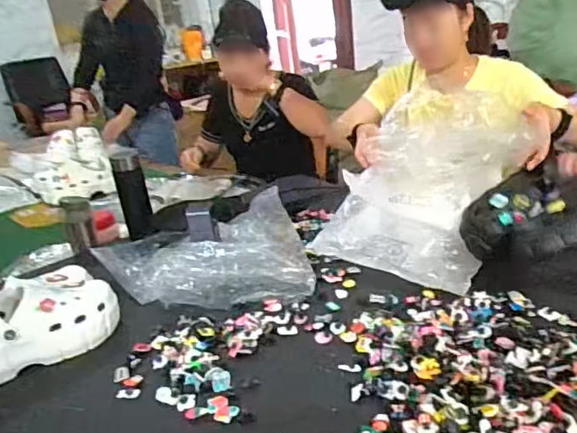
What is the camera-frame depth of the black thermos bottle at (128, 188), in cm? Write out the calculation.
Edges: (121, 147), (143, 238)
Actual size across the view ≈ 20.9 cm
Size in pixels = √((143 − 121)² + (238 − 147)²) = 94 px
Focal length ≈ 530 px
Depth = focal length × actual size ÷ size in pixels = 530 × 20.9 ÷ 94 = 117.8 cm
